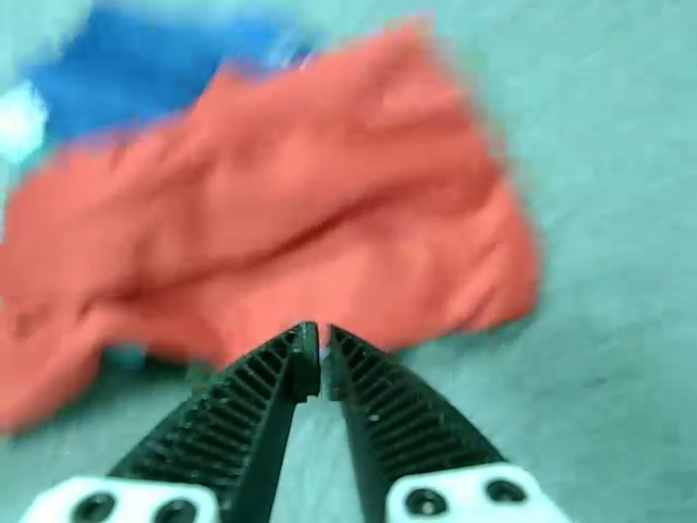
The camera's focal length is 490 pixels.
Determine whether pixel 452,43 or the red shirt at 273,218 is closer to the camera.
the red shirt at 273,218
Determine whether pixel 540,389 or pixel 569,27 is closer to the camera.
pixel 540,389
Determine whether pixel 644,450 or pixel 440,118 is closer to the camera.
pixel 644,450
